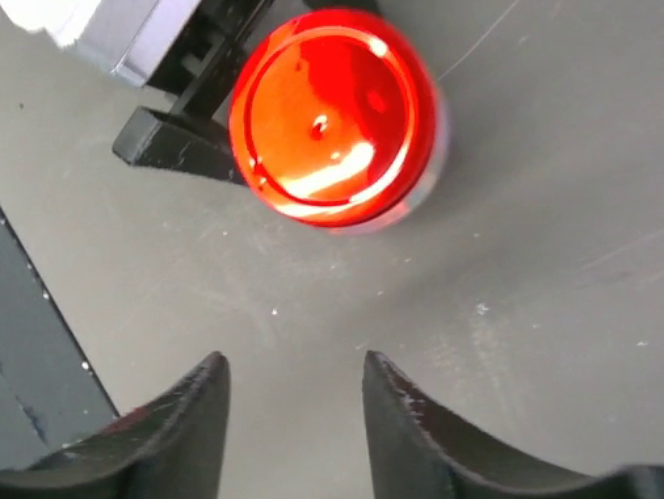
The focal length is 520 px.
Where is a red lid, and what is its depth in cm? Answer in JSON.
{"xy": [333, 107], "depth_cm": 15.8}
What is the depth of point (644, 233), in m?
0.254
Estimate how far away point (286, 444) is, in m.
0.320
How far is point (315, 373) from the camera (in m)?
0.308
